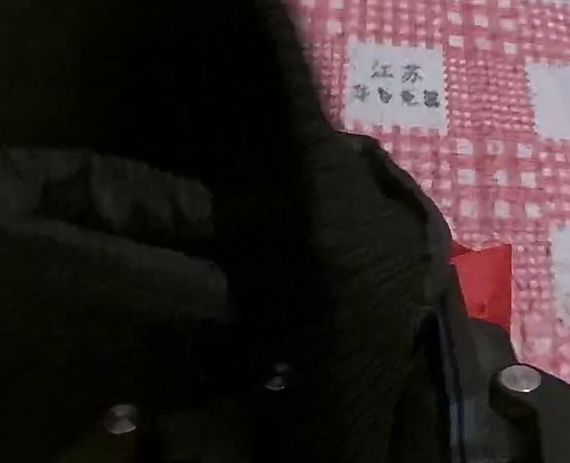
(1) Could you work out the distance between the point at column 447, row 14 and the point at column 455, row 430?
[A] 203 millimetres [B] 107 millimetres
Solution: [A] 203 millimetres
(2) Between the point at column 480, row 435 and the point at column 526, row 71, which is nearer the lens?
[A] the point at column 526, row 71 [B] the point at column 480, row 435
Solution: [B] the point at column 480, row 435
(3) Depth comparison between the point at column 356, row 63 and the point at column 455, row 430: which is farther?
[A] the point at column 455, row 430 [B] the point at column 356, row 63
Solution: [B] the point at column 356, row 63
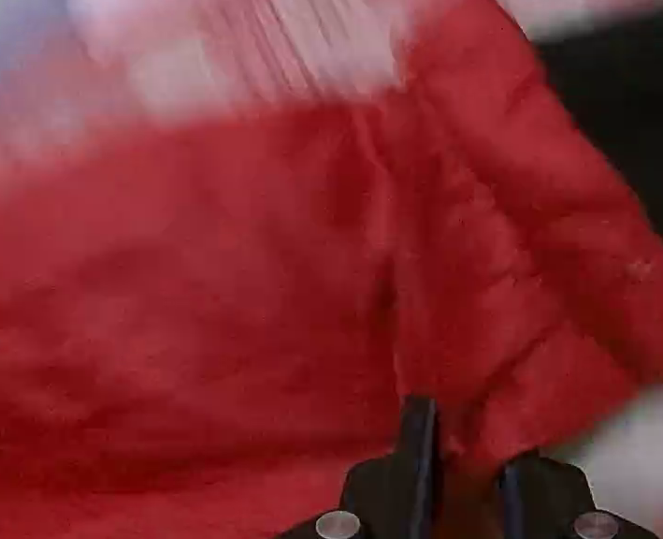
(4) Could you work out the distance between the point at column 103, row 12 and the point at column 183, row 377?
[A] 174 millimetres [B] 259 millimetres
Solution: [B] 259 millimetres
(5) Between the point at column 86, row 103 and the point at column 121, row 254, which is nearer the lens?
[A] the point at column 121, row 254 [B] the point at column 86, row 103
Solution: [A] the point at column 121, row 254
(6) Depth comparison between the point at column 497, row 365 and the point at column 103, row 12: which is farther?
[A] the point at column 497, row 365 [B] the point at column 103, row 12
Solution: [B] the point at column 103, row 12
